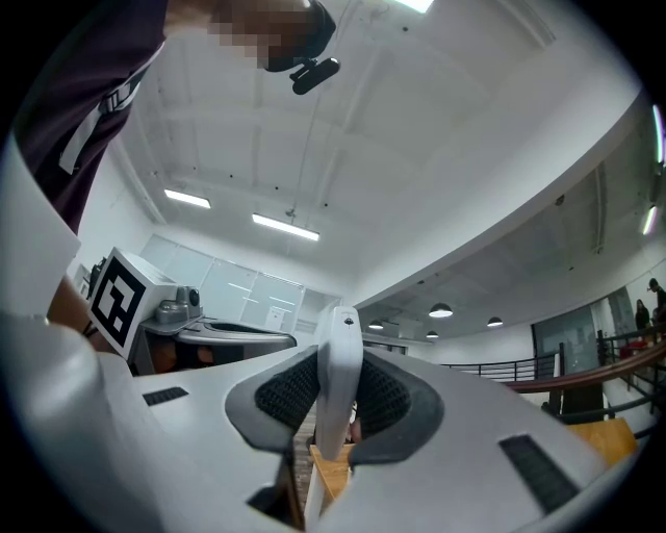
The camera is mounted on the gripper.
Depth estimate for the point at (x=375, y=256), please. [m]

3.361 metres or so.

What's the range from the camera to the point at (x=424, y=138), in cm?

About 188.5 centimetres from the camera.

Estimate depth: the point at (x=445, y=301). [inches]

Around 212.8 inches.

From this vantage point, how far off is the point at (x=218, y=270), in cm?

The camera is 324.8 centimetres from the point at (x=218, y=270).

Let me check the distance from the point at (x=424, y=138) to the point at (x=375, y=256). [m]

2.391 metres or so.

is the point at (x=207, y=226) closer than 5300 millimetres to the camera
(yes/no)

Yes.

